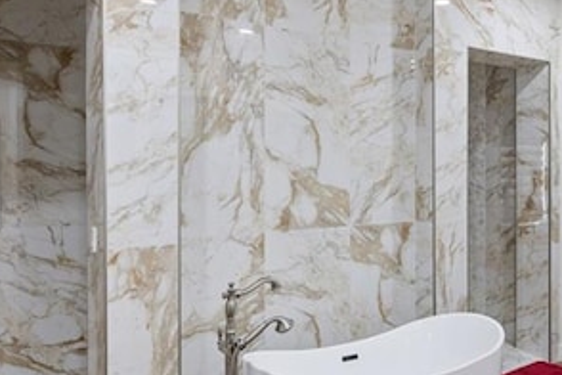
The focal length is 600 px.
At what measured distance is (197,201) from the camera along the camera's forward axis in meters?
3.01

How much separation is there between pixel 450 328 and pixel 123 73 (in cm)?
209

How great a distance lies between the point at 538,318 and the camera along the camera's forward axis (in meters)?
4.24

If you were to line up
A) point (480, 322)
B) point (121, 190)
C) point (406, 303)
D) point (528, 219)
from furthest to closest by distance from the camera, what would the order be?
point (528, 219), point (406, 303), point (480, 322), point (121, 190)

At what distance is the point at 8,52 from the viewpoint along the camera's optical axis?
144 inches

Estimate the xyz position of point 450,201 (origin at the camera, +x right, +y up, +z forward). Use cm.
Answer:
(106, -9, 362)

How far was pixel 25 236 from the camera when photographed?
3.72 meters

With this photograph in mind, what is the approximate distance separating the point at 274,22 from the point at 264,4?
0.10 m

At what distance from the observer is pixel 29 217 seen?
3723mm

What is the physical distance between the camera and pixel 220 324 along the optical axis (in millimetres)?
3092

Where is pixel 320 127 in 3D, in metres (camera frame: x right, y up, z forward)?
(0.23, 0.34, 3.35)

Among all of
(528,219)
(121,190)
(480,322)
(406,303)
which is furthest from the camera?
(528,219)

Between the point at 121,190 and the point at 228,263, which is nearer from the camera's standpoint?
the point at 121,190

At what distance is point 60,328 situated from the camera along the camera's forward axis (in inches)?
149

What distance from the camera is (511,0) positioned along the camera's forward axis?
3.84 meters

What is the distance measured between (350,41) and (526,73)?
1634 millimetres

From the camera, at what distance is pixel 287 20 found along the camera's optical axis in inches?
127

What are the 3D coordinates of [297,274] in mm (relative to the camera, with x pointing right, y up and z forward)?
(105, -470, 3291)

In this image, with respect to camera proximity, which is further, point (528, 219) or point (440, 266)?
point (528, 219)

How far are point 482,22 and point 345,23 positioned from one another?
0.99m

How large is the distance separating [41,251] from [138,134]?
1.50m

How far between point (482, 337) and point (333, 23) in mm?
1908
